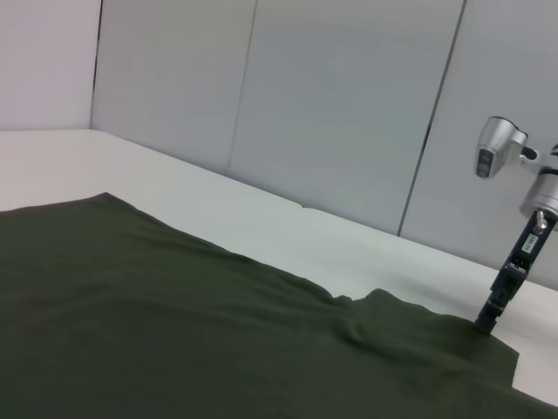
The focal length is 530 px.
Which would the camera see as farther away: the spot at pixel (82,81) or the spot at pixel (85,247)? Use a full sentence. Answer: Between the spot at pixel (82,81) and the spot at pixel (85,247), the one lying at greater depth is the spot at pixel (82,81).
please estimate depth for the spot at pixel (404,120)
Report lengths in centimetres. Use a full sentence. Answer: The distance from the camera to the spot at pixel (404,120) is 95.1 cm.
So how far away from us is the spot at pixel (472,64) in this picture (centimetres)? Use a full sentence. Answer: Relative to the camera, the spot at pixel (472,64) sits at a depth of 88.5 cm.
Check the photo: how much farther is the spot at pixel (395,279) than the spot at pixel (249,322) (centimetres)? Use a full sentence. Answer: The additional distance from the camera to the spot at pixel (395,279), beyond the spot at pixel (249,322), is 20.8 cm.
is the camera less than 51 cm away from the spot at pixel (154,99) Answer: no
